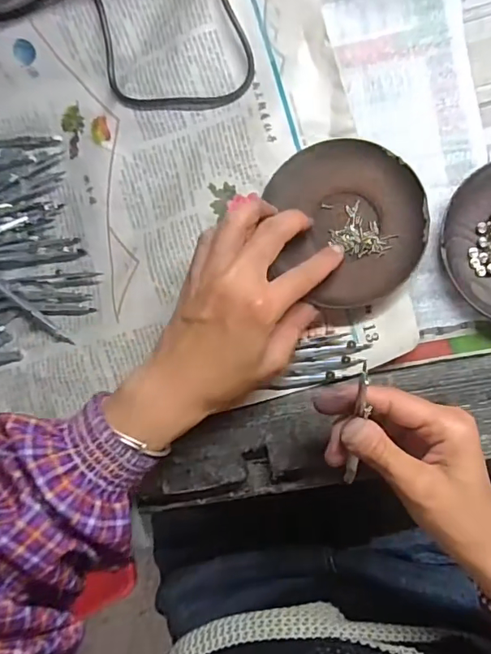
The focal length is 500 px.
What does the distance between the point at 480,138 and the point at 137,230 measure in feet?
0.856

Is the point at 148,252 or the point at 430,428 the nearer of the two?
the point at 430,428

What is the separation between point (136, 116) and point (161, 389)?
0.217 m

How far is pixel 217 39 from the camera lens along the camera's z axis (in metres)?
0.374

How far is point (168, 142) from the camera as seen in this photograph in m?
0.393

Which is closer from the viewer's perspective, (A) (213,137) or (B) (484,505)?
(B) (484,505)

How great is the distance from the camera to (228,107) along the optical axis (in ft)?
1.248

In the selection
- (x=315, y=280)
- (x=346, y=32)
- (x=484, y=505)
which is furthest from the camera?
(x=346, y=32)

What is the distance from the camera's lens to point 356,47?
364 mm

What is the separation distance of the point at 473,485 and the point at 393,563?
0.665ft

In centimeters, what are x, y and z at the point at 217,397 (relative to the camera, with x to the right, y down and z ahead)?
(-1.5, 4.3, 31.3)

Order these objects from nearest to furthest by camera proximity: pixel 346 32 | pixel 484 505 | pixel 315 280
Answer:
pixel 484 505, pixel 315 280, pixel 346 32

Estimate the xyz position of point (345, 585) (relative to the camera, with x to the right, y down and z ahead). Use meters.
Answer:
(0.087, 0.221, 0.418)

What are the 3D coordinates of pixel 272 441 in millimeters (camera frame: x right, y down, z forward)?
(20, 79, 343)

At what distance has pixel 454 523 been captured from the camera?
250 millimetres

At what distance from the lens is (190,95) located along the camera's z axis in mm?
386

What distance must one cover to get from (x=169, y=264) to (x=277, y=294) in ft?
0.373

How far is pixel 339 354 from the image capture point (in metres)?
0.351

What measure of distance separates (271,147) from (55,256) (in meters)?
0.183

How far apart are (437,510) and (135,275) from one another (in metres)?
0.267

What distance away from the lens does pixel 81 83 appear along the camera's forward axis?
411mm

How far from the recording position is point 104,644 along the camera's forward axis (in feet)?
3.290

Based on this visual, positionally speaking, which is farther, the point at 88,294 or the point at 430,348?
the point at 88,294
